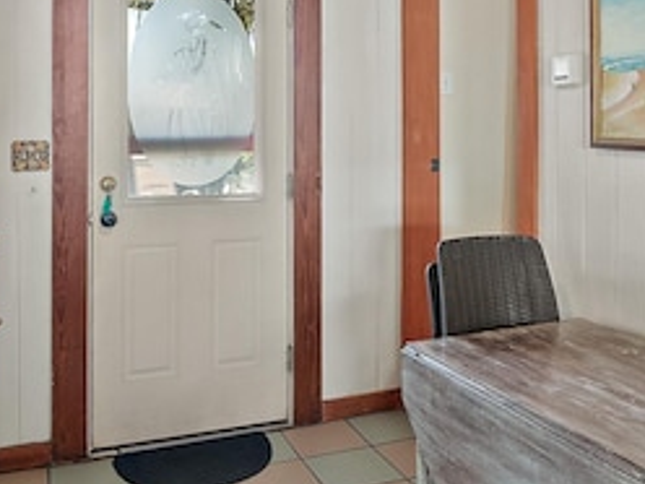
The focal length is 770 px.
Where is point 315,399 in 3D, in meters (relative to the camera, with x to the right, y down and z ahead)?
(-0.02, 0.70, 3.64)

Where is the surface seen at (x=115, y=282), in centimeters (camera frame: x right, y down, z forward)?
(-86, 15, 329)

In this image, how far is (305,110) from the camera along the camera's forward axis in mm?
3424

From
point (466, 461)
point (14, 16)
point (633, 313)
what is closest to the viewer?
point (466, 461)

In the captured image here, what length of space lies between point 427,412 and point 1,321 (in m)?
1.72

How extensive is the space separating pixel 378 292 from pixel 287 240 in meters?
0.54

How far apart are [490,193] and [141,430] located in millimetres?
1931

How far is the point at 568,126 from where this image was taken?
2.52 metres

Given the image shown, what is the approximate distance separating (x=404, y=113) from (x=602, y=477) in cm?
235

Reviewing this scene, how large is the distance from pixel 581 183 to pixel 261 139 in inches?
58.3

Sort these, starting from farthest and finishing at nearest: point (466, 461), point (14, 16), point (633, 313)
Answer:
point (14, 16), point (633, 313), point (466, 461)

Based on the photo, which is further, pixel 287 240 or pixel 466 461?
pixel 287 240

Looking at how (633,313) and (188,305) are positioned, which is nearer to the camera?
(633,313)

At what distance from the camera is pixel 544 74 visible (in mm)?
2616

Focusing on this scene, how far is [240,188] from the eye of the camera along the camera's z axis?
344 cm

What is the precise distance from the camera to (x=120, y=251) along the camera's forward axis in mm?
3279

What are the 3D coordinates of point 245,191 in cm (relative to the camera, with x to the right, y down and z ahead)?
(-34, -24, 344)

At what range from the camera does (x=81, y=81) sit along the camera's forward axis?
10.2 ft

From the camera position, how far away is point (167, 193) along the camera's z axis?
3.32 meters

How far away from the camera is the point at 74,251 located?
3.18 meters

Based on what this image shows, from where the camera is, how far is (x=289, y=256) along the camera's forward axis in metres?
3.53

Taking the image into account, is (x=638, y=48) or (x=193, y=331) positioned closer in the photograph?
(x=638, y=48)

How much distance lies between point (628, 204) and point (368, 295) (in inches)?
63.1
